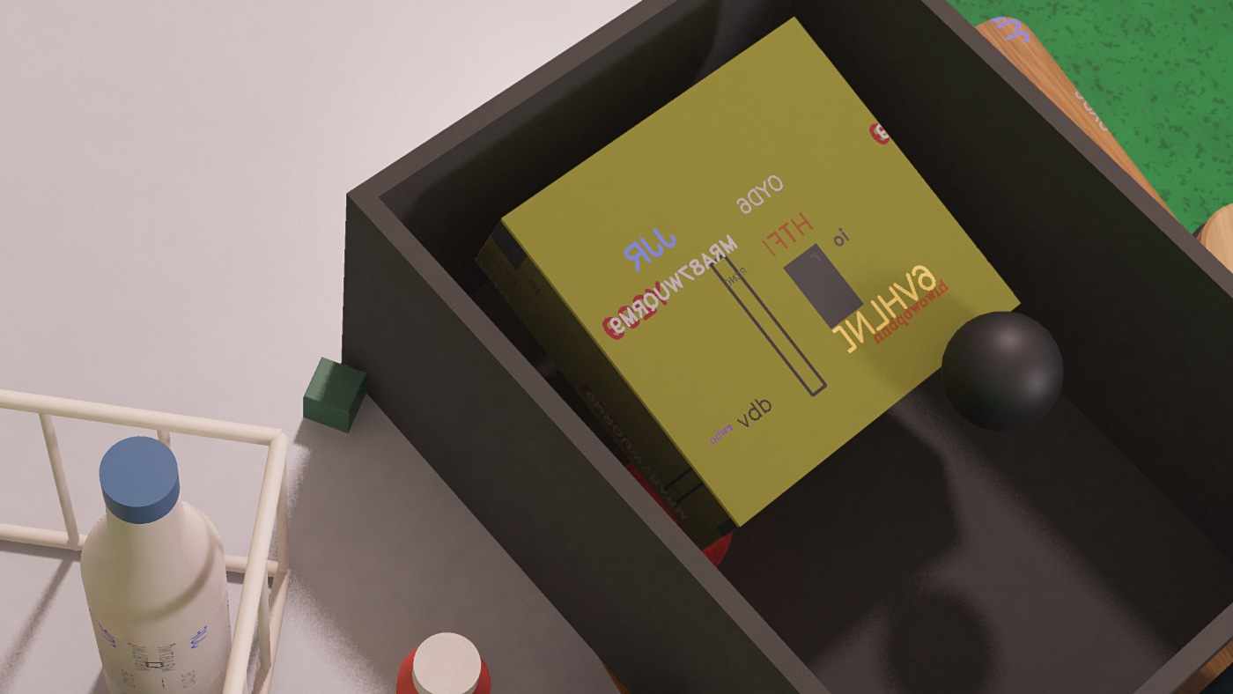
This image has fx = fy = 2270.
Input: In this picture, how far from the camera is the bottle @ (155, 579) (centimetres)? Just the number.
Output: 92.5
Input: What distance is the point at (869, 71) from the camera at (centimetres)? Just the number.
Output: 117.5
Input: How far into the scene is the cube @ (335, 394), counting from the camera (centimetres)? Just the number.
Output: 113.0
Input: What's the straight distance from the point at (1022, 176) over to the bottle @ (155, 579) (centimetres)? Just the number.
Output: 47.2
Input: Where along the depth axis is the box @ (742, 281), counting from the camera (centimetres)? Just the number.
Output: 105.2
